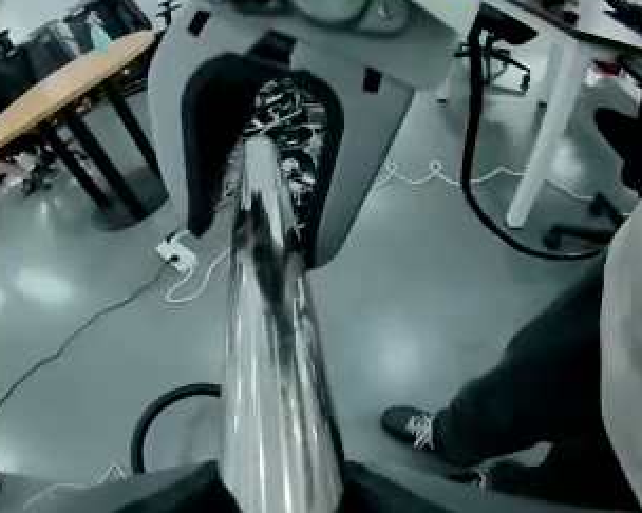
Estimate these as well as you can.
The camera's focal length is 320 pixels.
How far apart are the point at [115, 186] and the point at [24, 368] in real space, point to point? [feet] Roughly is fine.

3 ft

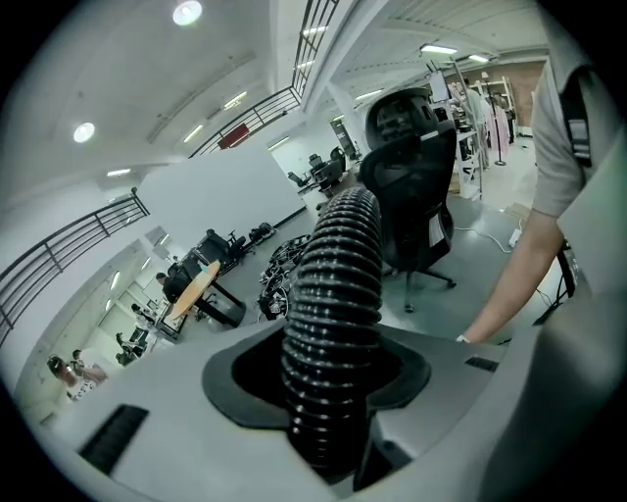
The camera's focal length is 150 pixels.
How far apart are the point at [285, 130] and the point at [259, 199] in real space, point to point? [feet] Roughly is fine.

9 ft

